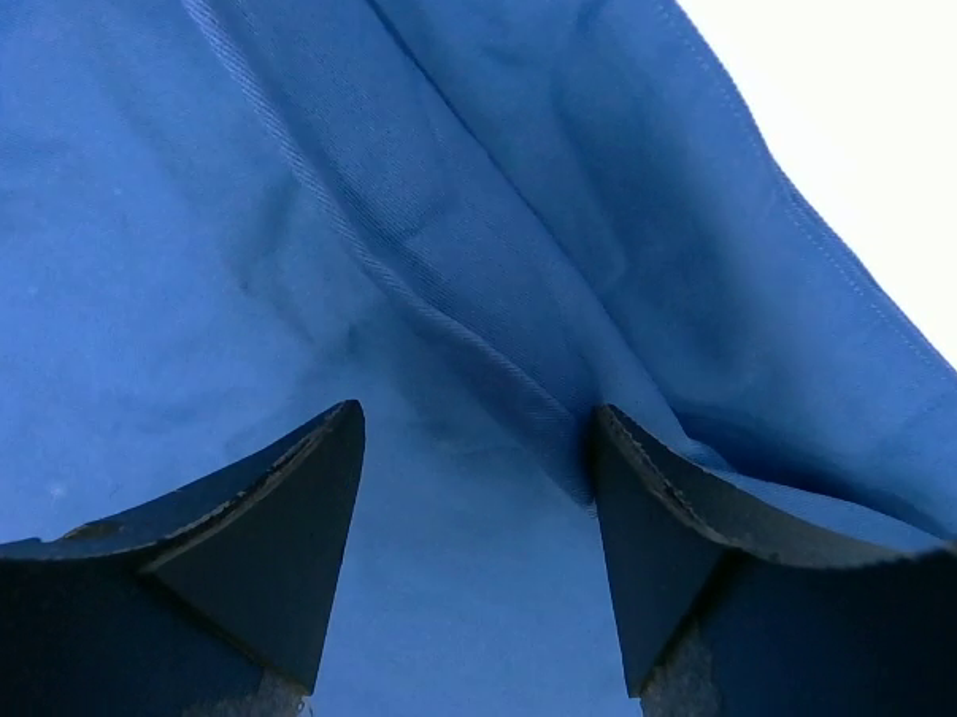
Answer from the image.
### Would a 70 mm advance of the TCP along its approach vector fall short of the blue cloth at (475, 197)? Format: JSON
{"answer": false}

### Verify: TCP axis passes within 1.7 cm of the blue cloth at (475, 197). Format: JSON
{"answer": false}

